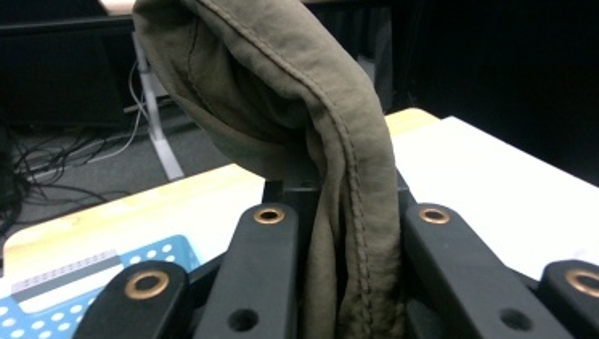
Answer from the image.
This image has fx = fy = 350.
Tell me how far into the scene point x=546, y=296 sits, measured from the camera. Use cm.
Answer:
6.1
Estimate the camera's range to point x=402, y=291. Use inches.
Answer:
3.0
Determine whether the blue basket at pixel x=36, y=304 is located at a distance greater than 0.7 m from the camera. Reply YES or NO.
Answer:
NO
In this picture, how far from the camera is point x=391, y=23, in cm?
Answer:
157.6
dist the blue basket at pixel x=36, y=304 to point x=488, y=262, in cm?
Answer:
36.2
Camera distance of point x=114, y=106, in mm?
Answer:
1667
